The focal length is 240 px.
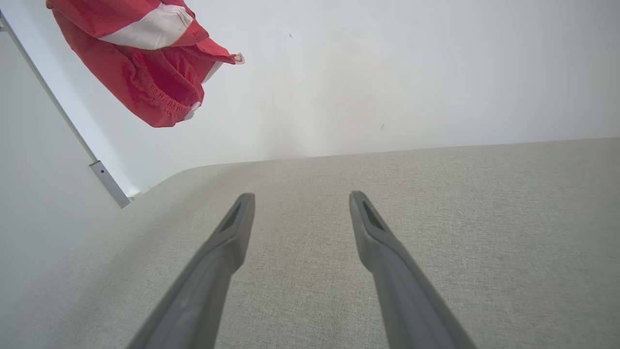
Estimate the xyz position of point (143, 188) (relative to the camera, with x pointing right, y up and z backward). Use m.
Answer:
(-0.765, 0.022, -1.068)

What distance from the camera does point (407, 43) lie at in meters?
0.484

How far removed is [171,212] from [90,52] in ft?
0.857

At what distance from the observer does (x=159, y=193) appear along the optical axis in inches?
20.57

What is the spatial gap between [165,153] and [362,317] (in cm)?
95.7

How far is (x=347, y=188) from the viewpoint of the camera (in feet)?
1.160

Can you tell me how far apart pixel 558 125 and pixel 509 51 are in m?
0.184

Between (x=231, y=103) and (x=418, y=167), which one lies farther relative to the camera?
(x=231, y=103)

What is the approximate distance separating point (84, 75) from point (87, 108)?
0.485 feet

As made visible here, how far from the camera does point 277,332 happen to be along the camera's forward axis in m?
0.209

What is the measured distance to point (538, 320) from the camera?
163mm

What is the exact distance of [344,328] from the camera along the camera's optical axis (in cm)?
19.6

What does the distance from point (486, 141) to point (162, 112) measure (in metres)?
0.630

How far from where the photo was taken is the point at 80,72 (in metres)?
0.839

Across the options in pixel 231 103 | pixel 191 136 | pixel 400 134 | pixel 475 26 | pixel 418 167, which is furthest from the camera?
pixel 191 136

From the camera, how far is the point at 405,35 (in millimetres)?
477

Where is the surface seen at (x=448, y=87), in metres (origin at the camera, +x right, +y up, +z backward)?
(0.291, 0.222, -0.497)

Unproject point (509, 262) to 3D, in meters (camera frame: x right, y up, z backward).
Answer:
(0.171, -0.061, -0.200)

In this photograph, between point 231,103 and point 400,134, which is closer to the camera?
point 400,134

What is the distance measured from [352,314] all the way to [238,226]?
159 millimetres

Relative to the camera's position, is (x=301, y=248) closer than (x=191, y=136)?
Yes

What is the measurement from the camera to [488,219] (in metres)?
0.244

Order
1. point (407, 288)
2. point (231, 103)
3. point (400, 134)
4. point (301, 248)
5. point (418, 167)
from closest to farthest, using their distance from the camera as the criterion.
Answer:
point (407, 288), point (301, 248), point (418, 167), point (400, 134), point (231, 103)
